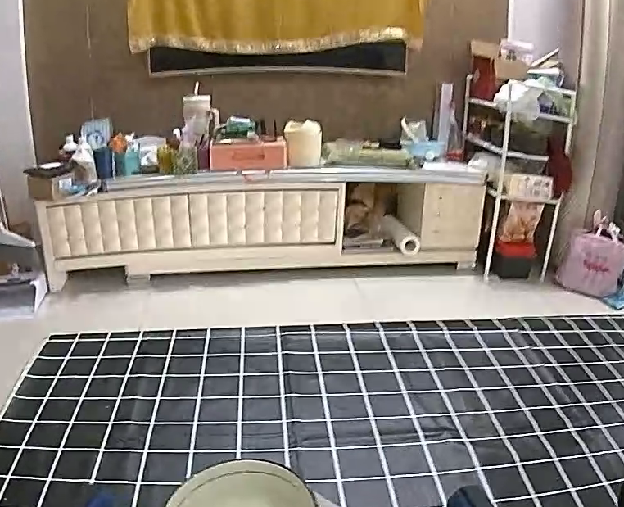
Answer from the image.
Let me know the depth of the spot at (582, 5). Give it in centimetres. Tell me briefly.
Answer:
Roughly 169 cm.
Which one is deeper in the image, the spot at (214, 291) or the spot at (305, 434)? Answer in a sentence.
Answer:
The spot at (214, 291) is more distant.
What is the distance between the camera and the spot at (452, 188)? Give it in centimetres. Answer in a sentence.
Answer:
It's 190 cm away.
